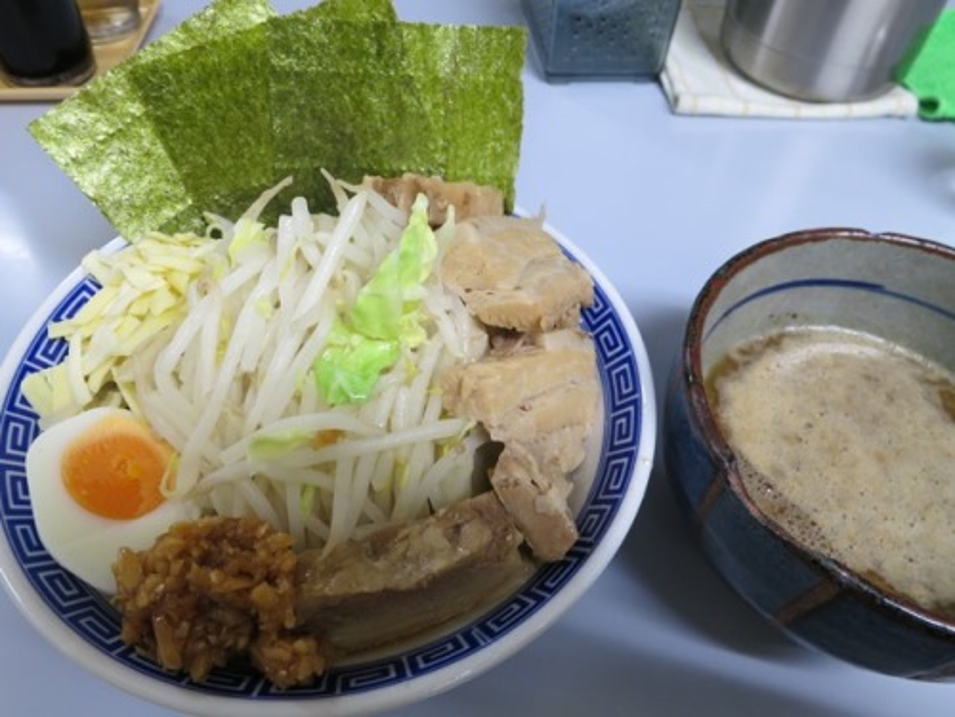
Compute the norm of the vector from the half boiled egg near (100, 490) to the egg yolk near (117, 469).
0.3in
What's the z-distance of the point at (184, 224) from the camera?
13.9in
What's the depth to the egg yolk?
11.8in
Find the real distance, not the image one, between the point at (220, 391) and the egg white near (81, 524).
2.1in
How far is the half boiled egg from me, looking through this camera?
11.6in
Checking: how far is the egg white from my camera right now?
11.2in
